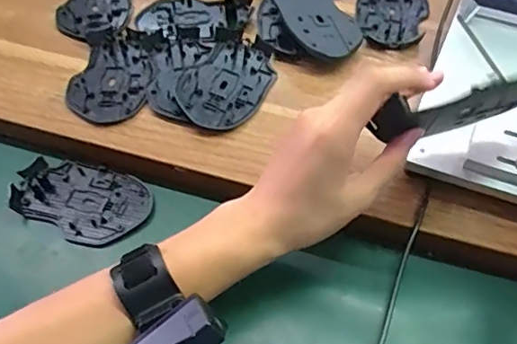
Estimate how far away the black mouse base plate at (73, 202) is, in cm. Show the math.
Opposite edges: (10, 185), (148, 220)
Actual size ≈ 12.2 cm
Size in the image = √((148 − 10)² + (220 − 185)²) = 142 px
Focal length ≈ 510 px
Distance = focal length × actual size / size in the image = 510 × 12.2 / 142 = 43.8 cm
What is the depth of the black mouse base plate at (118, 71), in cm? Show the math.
Opposite edges: (114, 33), (114, 125)
Actual size ≈ 8.7 cm
Size in the image = 125 − 33 = 92 px
Distance = focal length × actual size / size in the image = 510 × 8.7 / 92 = 48.2 cm
